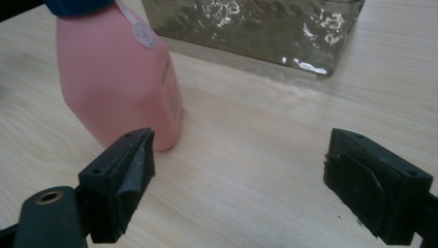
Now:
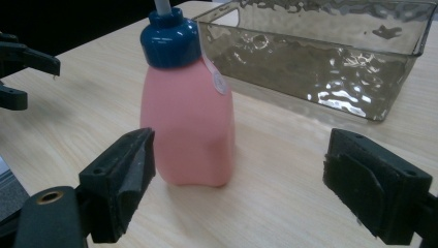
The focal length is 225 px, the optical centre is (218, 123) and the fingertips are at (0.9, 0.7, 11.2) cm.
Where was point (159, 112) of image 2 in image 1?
[76, 70]
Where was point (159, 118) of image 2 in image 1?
[78, 77]
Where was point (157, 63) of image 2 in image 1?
[60, 11]
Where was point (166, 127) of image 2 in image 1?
[88, 87]
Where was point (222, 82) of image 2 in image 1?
[148, 34]
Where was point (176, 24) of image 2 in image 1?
out of view
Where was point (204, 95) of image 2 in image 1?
[124, 48]
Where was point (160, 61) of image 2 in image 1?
[63, 8]
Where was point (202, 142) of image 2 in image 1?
[132, 100]
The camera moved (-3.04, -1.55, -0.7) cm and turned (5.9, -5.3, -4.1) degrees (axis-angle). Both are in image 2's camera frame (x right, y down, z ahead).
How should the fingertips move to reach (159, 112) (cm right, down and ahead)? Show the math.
Match in image 1: (76, 70)
Lens distortion: small
Without the rotation = (76, 70) rotated by (-5.9, 5.3, 4.1) degrees = (109, 87)
Parallax in x = 109 - 159 = -50 px
Pixels from centre = 109 - 218 = -109 px
Depth = (focal length * move right - pixels from centre * move ahead) / parallax = (225 * (-3.04) - (-109) * (-0.7)) / (-50) = (-684 - 76.3) / (-50) = -760.3 / (-50) = 15.2 cm
Right of the camera = (x - centre x) * depth / focal length = (159 - 218) * 15.2 / 225 = -4.0 cm
Down from the camera = (y - centre y) * depth / focal length = (112 - 123) * 15.2 / 225 = -0.7 cm
From the fingertips = (right, down, depth) - fingertips = (-4.0, -0.7, 15.2) - (0.9, 0.7, 11.2) = (-4.9, -1.4, 4.0) cm
Would the fingertips close on that exact spot? no
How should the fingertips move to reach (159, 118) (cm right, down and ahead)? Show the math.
Match in image 1: (78, 77)
Lens distortion: small
Without the rotation = (78, 77) rotated by (-5.9, 5.3, 4.1) degrees = (110, 94)
Parallax in x = 110 - 159 = -49 px
Pixels from centre = 110 - 218 = -108 px
Depth = (focal length * move right - pixels from centre * move ahead) / parallax = (225 * (-3.04) - (-108) * (-0.7)) / (-49) = (-684 - 75.6) / (-49) = -759.6 / (-49) = 15.5 cm
Right of the camera = (x - centre x) * depth / focal length = (159 - 218) * 15.5 / 225 = -4.1 cm
Down from the camera = (y - centre y) * depth / focal length = (118 - 123) * 15.5 / 225 = -0.3 cm
From the fingertips = (right, down, depth) - fingertips = (-4.1, -0.3, 15.5) - (0.9, 0.7, 11.2) = (-5.0, -1.0, 4.3) cm
Would the fingertips close on that exact spot? no
